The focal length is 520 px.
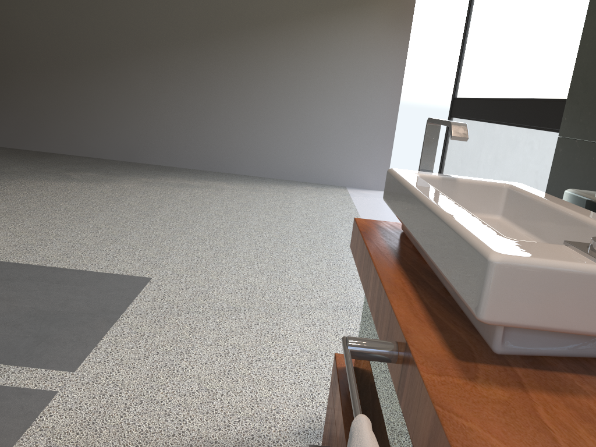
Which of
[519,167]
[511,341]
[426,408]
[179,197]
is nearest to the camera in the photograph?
[426,408]

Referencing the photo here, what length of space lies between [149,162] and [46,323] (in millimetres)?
4359

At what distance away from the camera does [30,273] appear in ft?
8.42

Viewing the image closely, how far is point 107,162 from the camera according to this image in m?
5.99

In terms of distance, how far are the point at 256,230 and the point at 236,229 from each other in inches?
6.2

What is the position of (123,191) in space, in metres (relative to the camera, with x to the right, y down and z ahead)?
(-1.56, -0.24, 4.59)

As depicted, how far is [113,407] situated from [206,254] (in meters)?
1.60

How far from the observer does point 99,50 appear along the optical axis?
234 inches

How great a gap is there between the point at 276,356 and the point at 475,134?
111 inches

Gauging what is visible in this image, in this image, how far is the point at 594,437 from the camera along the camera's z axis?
20.5 inches

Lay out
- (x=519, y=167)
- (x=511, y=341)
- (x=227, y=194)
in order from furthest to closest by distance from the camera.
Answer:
(x=227, y=194)
(x=519, y=167)
(x=511, y=341)

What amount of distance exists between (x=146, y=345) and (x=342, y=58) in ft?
15.4

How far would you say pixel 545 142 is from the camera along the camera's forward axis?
3346mm

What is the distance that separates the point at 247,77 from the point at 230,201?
1.94 m

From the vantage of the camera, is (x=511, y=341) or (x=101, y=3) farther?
(x=101, y=3)

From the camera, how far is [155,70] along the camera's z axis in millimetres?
5983

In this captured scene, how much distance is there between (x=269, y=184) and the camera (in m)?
5.84

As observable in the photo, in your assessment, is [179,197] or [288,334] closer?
[288,334]

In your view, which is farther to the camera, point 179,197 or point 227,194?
point 227,194

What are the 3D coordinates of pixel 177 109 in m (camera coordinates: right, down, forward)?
(-1.42, -1.29, 6.08)

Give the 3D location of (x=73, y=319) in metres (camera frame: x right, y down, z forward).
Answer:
(-0.93, 0.42, 2.15)

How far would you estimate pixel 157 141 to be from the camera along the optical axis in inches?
243

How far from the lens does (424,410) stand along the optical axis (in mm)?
578
